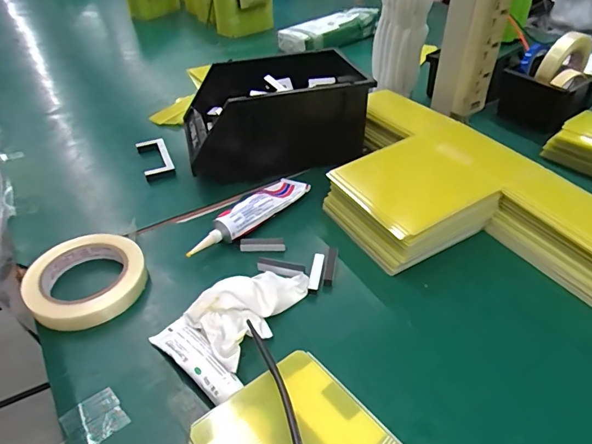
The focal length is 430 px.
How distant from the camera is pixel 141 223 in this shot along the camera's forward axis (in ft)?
1.727

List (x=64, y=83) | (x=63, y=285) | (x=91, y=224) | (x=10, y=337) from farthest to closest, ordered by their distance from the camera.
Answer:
1. (x=10, y=337)
2. (x=64, y=83)
3. (x=91, y=224)
4. (x=63, y=285)

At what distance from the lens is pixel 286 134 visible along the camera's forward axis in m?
0.593

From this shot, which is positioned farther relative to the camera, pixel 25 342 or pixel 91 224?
pixel 25 342

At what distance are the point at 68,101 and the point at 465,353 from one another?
78.1cm

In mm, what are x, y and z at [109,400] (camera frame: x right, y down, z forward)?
(-155, 148, 359)

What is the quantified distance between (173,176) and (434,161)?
0.355 metres

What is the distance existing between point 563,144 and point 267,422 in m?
0.623

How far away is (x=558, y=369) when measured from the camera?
376mm

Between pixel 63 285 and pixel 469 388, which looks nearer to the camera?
pixel 469 388

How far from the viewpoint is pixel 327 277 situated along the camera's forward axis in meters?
0.458

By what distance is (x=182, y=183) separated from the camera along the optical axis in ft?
1.970

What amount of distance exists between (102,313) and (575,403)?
422 millimetres

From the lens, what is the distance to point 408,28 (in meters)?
0.652

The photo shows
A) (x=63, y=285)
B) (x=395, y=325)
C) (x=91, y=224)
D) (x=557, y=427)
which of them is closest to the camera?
(x=557, y=427)

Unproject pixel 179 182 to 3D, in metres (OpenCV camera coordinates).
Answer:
(-0.163, -0.056, 0.606)

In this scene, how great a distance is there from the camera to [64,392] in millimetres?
364

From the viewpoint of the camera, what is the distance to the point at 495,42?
1.900 ft

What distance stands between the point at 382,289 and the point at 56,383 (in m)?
0.319

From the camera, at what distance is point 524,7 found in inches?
37.64

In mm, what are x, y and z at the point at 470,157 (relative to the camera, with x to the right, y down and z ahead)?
(217, -80, 539)

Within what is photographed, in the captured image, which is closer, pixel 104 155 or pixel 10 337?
pixel 104 155

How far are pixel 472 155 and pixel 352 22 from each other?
65.6cm
